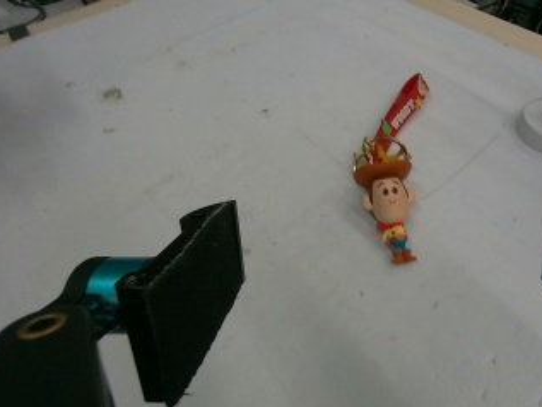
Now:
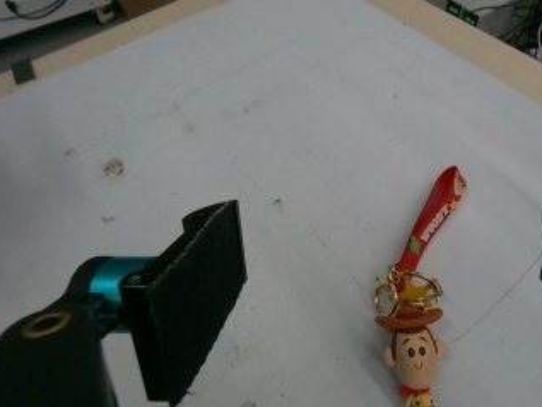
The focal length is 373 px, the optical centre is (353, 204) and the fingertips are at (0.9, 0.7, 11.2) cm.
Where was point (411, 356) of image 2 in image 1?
[385, 195]
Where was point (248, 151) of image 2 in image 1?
[236, 77]
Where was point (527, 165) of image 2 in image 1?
[481, 78]
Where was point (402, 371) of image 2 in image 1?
[379, 209]
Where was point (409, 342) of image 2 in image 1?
[383, 185]
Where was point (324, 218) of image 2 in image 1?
[306, 120]
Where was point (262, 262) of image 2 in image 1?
[252, 154]
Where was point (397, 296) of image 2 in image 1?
[373, 159]
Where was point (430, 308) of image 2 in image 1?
[401, 159]
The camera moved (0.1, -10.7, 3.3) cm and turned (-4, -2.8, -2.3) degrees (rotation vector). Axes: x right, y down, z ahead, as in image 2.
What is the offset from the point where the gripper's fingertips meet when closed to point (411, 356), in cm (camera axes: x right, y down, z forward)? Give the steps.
In image 1: (385, 195)
Lens distortion: small
With the camera's turn undone = (385, 195) rotated by (4, 2.8, 2.3) degrees = (404, 170)
Parallax in y = 170 - 356 = -186 px
Pixels from centre = 170 - 204 = -34 px
Depth = (focal length × move down - pixels from centre × move ahead) / parallax = (373 × (-10.7) - (-34) × 3.3) / (-186) = (-3991.1 - (-112.2)) / (-186) = -3878.9 / (-186) = 20.9 cm
Right of the camera = (x - centre x) × depth / focal length = (411 - 353) × 20.9 / 373 = 3.2 cm
Down from the camera = (y - centre y) × depth / focal length = (356 - 204) × 20.9 / 373 = 8.5 cm
Offset = (right, down, depth) - fingertips = (3.2, 8.5, 20.9) - (0.9, 0.7, 11.2) = (2.3, 7.8, 9.7) cm
Between the fingers? no
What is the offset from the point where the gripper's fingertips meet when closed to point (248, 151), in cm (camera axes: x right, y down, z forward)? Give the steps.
In image 1: (236, 77)
Lens distortion: small
With the camera's turn undone = (236, 77) rotated by (4, 2.8, 2.3) degrees = (259, 45)
Parallax in y = 45 - 151 = -106 px
Pixels from centre = 45 - 204 = -159 px
Depth = (focal length × move down - pixels from centre × move ahead) / parallax = (373 × (-10.7) - (-159) × 3.3) / (-106) = (-3991.1 - (-524.7)) / (-106) = -3466.4 / (-106) = 32.7 cm
Right of the camera = (x - centre x) × depth / focal length = (248 - 353) × 32.7 / 373 = -9.2 cm
Down from the camera = (y - centre y) × depth / focal length = (151 - 204) × 32.7 / 373 = -4.6 cm
Offset = (right, down, depth) - fingertips = (-9.2, -4.6, 32.7) - (0.9, 0.7, 11.2) = (-10.1, -5.3, 21.5) cm
Between the fingers? no
